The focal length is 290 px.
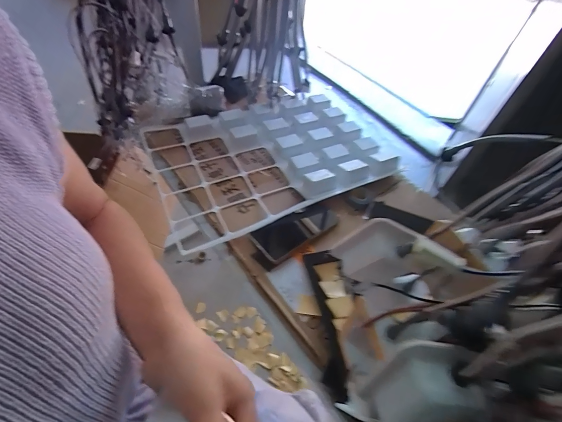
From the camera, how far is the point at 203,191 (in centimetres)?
56.8

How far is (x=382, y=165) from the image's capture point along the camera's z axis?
628mm

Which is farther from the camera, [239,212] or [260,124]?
[260,124]

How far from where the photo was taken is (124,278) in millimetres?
298

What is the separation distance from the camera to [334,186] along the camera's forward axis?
57.9 cm

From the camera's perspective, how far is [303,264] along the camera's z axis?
1.630ft

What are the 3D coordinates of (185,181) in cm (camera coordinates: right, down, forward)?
(-19.3, -6.0, 58.9)

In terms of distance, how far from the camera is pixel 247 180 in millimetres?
594

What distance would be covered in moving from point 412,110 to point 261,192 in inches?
66.38

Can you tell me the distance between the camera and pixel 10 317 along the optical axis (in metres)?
0.225

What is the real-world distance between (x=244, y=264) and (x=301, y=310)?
4.79 inches

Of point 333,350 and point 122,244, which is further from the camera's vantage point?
point 333,350

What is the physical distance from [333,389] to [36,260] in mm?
359

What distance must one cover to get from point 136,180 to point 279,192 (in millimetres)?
444

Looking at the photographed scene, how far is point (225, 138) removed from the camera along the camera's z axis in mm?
664

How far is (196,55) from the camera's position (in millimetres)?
739

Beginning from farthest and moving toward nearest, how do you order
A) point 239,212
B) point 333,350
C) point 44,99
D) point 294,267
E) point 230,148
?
point 230,148 > point 239,212 > point 294,267 > point 333,350 > point 44,99

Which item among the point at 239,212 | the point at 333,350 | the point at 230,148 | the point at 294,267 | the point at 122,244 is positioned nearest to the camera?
the point at 122,244

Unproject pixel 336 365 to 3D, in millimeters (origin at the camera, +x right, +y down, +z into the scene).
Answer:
(75, 209, 396)

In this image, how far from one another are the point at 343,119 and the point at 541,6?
1.818 meters

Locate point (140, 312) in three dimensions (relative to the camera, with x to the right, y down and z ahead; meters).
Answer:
(-0.131, 0.094, 0.271)

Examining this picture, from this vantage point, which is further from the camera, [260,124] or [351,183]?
[260,124]

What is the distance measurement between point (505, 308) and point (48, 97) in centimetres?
33.5
